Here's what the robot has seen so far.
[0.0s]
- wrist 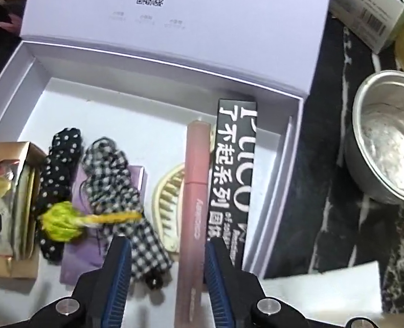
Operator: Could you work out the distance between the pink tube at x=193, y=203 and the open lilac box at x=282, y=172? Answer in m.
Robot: 0.056 m
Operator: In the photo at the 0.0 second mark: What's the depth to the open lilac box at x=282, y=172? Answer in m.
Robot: 0.185 m
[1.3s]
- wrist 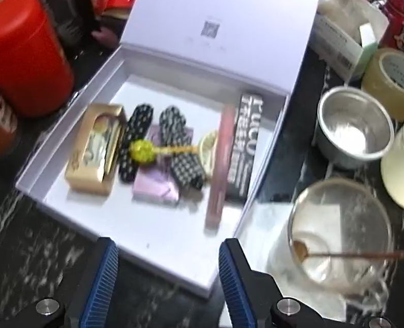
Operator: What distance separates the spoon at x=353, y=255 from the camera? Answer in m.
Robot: 0.228 m
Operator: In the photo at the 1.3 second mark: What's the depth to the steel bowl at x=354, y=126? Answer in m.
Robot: 0.370 m
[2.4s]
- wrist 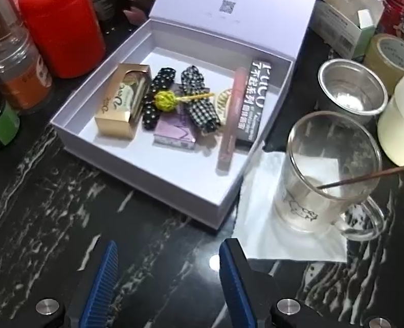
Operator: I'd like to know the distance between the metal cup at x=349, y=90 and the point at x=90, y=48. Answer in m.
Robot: 0.385 m
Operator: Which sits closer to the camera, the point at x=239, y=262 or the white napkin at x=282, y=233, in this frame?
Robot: the point at x=239, y=262
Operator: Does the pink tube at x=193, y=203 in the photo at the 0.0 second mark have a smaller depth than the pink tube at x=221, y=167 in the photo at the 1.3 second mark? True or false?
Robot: true
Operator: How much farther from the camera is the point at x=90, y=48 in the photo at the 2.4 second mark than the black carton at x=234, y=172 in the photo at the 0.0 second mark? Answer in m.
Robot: 0.235 m
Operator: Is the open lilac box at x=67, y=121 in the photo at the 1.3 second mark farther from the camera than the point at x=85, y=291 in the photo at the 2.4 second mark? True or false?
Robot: true
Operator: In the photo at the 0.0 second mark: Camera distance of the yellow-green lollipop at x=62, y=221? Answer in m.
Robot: 0.178 m
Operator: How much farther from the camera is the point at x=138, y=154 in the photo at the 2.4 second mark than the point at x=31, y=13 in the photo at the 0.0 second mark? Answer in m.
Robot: 0.171 m
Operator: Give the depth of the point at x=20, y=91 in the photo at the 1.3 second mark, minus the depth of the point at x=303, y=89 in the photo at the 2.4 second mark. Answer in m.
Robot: -0.087 m
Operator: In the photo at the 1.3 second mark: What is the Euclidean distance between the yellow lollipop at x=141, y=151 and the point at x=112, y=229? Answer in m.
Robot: 0.089 m
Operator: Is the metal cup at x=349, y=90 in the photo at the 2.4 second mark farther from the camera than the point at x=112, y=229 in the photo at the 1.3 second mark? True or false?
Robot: true
